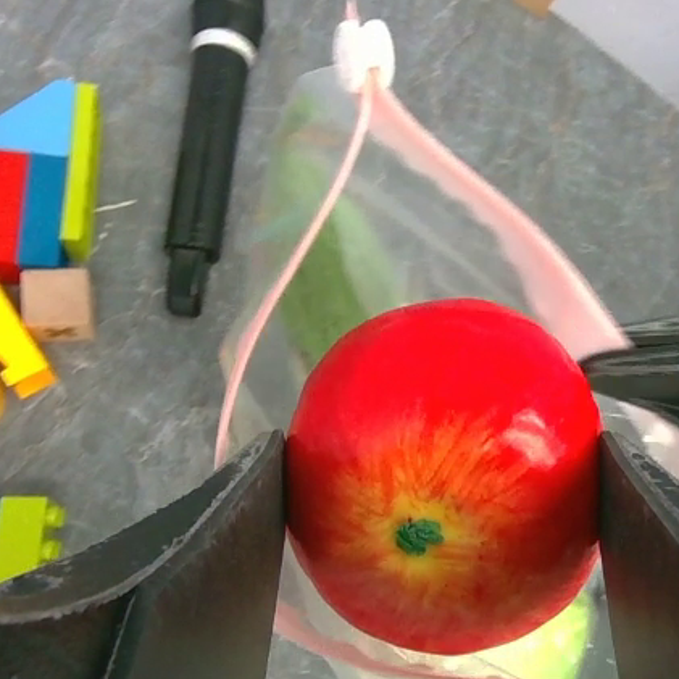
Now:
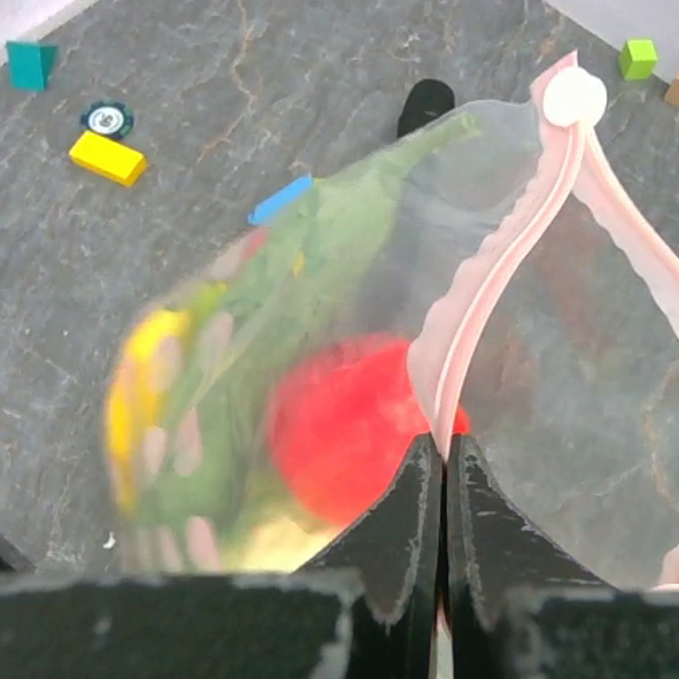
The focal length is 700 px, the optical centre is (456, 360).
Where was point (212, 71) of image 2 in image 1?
out of view
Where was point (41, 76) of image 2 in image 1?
out of view
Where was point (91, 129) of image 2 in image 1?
out of view
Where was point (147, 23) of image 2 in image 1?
out of view
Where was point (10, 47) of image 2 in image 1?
out of view
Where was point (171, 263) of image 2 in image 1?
out of view
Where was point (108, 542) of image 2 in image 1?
out of view
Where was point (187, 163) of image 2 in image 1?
out of view
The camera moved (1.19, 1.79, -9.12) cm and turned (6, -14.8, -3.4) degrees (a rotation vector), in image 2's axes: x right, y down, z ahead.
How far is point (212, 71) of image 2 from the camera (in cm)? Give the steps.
In image 1: out of view, so can't triangulate
Depth by eye ≈ 59.2 cm
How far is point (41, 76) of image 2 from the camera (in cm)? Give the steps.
In image 1: out of view, so can't triangulate
Depth by eye ≈ 56.0 cm
